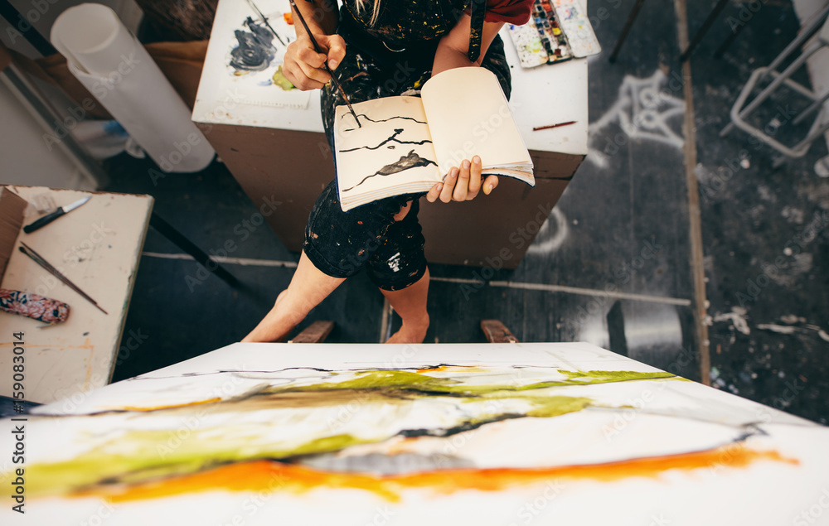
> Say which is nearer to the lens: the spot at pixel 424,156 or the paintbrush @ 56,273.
the spot at pixel 424,156
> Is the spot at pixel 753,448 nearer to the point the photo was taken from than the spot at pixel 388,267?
yes
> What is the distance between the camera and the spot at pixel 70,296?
Around 0.997 m.
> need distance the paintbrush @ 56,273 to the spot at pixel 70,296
It's about 0.071 m.
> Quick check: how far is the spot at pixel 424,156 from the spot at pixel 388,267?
Looks like 0.320 m.
